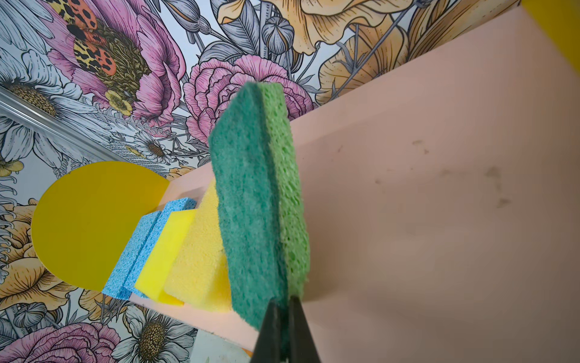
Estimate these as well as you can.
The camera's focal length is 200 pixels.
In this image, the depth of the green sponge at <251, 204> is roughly ten centimetres.
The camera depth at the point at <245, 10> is thirty-one centimetres.
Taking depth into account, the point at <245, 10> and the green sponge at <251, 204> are thirty-four centimetres apart.
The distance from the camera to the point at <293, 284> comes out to nine centimetres.
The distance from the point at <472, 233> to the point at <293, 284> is eight centimetres.
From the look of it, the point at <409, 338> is nine centimetres from the camera.
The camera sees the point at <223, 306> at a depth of fifteen centimetres.
